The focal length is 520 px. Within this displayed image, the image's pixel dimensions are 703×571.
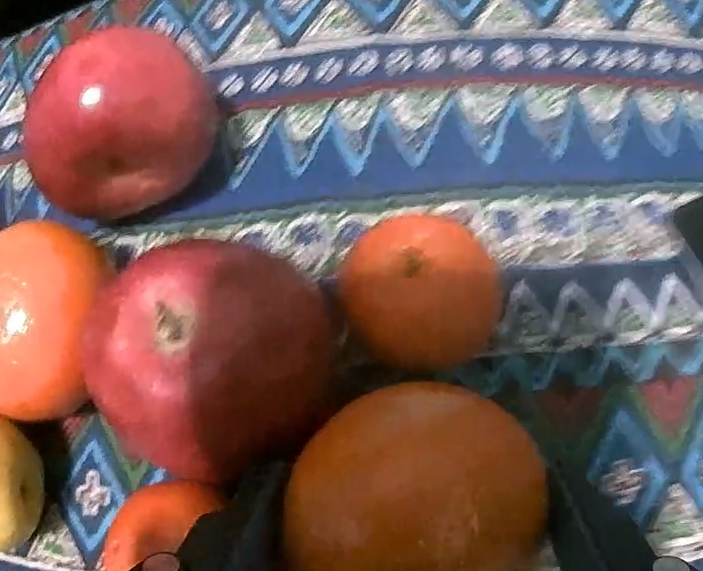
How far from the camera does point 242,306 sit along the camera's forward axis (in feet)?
0.374

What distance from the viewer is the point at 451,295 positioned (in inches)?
4.96

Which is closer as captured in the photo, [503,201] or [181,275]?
[181,275]

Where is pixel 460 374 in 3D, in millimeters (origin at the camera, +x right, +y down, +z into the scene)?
(33, 27, 154)

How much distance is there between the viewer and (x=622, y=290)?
15.4 cm

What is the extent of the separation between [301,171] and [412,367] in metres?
0.091

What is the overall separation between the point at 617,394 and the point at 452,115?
0.384 ft

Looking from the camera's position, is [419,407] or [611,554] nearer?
[611,554]

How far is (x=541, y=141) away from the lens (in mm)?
179

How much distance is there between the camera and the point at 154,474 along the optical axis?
15.7 cm

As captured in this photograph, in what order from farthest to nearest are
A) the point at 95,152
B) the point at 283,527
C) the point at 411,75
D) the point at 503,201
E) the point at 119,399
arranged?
the point at 411,75 > the point at 503,201 > the point at 95,152 > the point at 119,399 > the point at 283,527

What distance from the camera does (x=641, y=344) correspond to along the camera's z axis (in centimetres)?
14.6

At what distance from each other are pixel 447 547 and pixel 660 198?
148 mm

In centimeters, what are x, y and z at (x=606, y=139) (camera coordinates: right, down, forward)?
(9.5, -5.8, 17.5)

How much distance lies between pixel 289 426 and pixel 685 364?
0.408 feet

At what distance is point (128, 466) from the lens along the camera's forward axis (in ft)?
0.523

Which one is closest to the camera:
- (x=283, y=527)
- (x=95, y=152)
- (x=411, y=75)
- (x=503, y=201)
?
(x=283, y=527)

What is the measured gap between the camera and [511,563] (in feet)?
0.282

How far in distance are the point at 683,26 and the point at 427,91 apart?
0.126 metres

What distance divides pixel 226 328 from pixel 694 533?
146 mm

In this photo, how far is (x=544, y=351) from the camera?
0.500ft

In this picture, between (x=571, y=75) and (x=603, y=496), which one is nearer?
(x=603, y=496)

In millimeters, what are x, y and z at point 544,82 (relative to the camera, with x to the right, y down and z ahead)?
(74, -83, 186)
